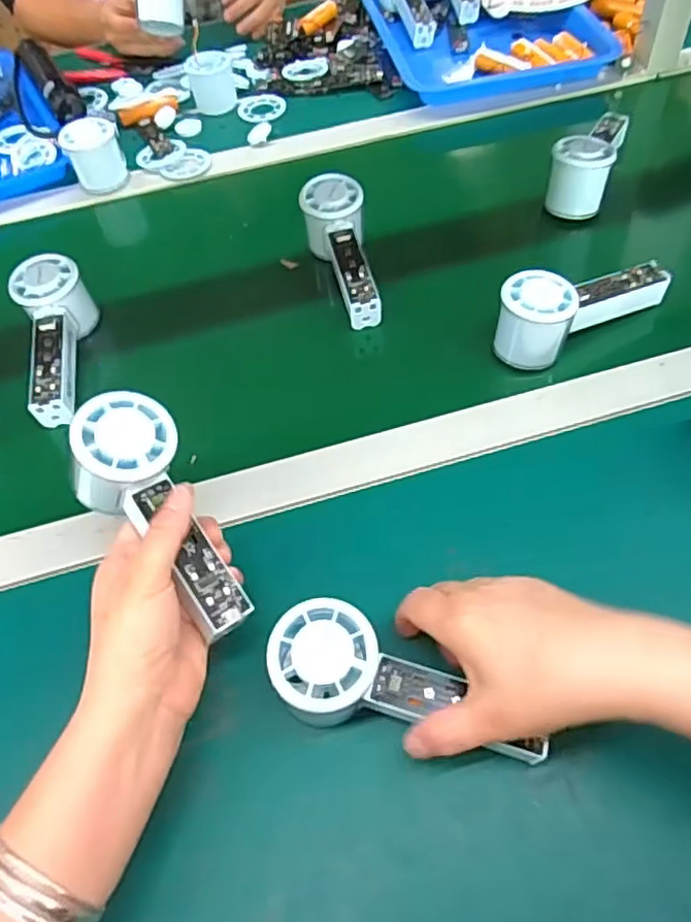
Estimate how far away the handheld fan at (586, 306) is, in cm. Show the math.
Endpoints: (499, 309), (664, 297)
Actual size ≈ 13.6 cm
Size in pixels = √((664 - 499)² + (309 - 297)²) = 165 px
Focal length ≈ 650 px
Distance from the camera = focal length × actual size / size in pixels = 650 × 13.6 / 165 = 53.6 cm
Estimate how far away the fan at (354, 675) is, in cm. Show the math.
Endpoints: (301, 603), (539, 764)
Actual size ≈ 15.8 cm
Size in pixels = √((539 - 301)² + (764 - 603)²) = 287 px
Distance from the camera = focal length × actual size / size in pixels = 650 × 15.8 / 287 = 35.8 cm
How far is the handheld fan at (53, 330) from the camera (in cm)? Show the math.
Endpoints: (41, 253), (69, 424)
Actual size ≈ 14.8 cm
Size in pixels = √((69 - 41)² + (424 - 253)²) = 173 px
Distance from the camera = focal length × actual size / size in pixels = 650 × 14.8 / 173 = 55.6 cm
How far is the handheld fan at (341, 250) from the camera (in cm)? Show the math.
Endpoints: (327, 173), (353, 330)
Actual size ≈ 14.5 cm
Size in pixels = √((353 - 327)² + (330 - 173)²) = 159 px
Distance from the camera = focal length × actual size / size in pixels = 650 × 14.5 / 159 = 59.3 cm
